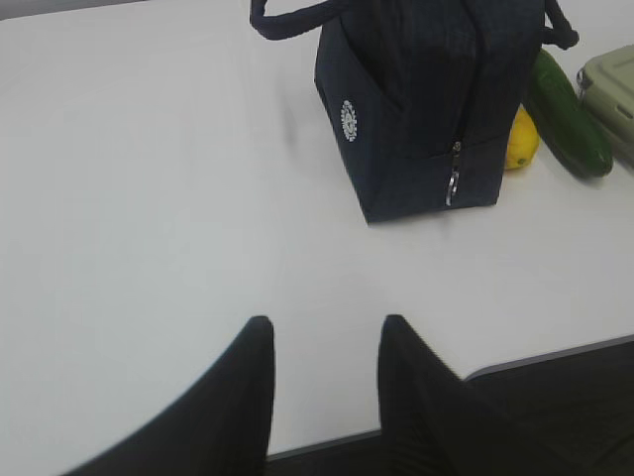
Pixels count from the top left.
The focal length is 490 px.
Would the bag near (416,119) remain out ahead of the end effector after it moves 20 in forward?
No
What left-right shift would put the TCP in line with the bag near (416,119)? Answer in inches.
2.6 right
